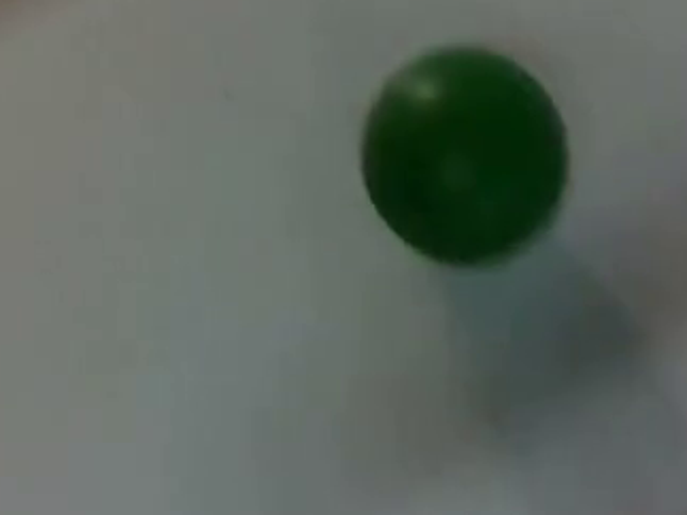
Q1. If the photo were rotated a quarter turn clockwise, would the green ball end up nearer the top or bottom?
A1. bottom

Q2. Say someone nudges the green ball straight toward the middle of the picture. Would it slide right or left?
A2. left

